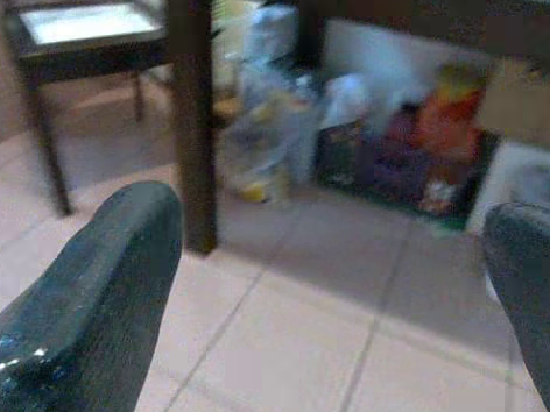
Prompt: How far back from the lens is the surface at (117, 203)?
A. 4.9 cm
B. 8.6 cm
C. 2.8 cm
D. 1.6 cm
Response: B

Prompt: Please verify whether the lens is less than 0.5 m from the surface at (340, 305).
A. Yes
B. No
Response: B

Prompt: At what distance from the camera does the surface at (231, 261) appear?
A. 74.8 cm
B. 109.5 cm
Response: B

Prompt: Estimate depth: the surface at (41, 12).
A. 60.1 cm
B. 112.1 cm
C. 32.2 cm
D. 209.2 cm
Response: B

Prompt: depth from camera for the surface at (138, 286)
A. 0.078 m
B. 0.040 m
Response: A

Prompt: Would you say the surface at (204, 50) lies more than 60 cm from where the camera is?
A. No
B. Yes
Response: B

